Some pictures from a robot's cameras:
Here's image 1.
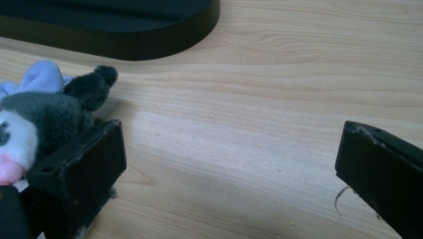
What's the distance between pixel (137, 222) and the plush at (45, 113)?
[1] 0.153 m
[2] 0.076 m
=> 2
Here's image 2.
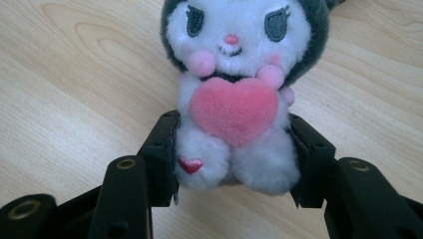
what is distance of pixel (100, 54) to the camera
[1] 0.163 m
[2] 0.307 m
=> 1
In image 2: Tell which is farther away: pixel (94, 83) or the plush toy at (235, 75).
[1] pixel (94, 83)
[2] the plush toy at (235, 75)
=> 1
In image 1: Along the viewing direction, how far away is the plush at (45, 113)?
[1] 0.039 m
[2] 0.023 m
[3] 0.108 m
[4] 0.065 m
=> 3
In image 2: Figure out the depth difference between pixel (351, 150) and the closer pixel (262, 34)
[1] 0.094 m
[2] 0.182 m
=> 1
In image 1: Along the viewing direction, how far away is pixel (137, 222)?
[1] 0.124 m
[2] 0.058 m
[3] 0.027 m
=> 1
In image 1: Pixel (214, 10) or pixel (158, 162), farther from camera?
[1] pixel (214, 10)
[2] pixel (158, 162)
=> 1
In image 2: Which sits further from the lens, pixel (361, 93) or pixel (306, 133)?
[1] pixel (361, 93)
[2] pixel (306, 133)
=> 1
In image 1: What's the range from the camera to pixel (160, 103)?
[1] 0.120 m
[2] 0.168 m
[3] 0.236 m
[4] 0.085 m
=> 2
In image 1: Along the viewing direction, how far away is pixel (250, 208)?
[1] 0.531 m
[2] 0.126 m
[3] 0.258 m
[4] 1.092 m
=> 2
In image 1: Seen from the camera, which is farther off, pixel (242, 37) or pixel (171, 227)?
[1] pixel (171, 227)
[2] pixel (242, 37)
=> 2
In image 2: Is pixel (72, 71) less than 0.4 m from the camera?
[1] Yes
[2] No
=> 1
